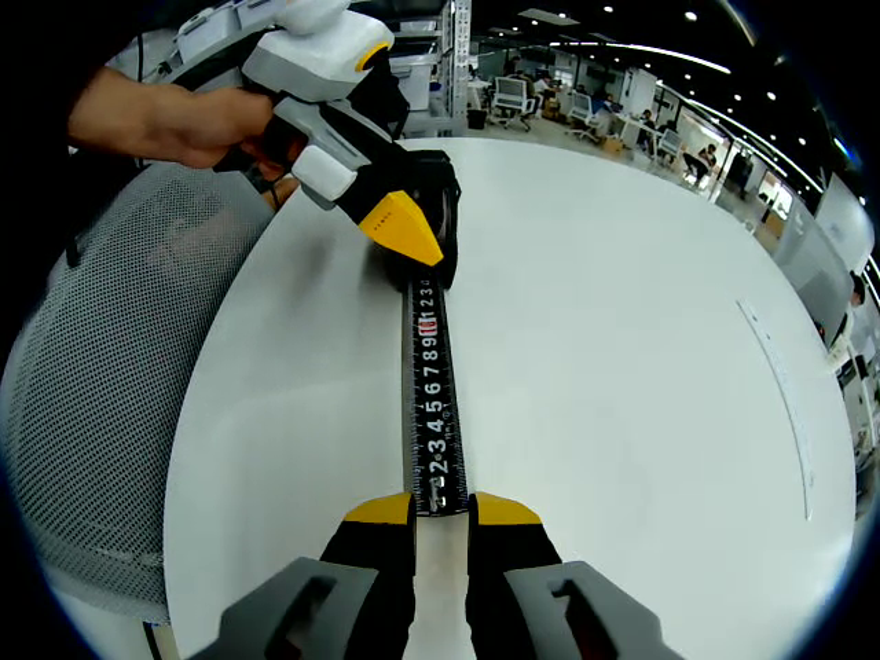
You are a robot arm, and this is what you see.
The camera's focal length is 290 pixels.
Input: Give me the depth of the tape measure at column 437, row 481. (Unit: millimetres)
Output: Its depth is about 110 millimetres.
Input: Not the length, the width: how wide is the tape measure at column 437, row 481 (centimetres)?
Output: About 2.5 centimetres, judging by the image.
